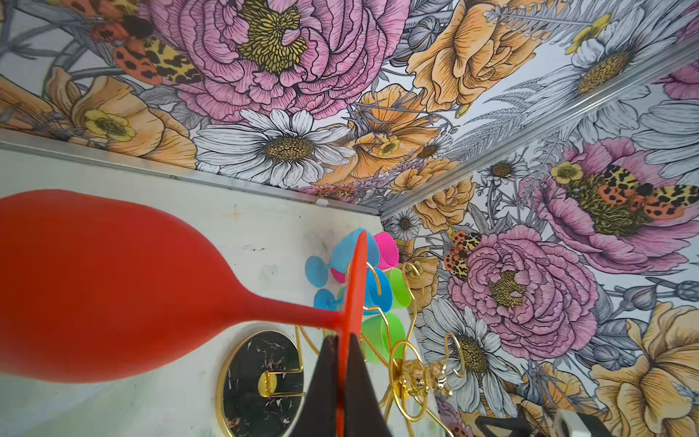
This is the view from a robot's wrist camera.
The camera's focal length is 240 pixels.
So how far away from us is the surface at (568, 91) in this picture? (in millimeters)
615 millimeters
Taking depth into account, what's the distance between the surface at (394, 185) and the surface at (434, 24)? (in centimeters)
51.1 centimeters
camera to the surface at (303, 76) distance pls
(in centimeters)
39.0 centimeters
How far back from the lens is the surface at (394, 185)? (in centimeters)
84.6 centimeters
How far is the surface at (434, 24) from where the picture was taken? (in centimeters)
37.0 centimeters
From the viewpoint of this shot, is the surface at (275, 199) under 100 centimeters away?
Yes
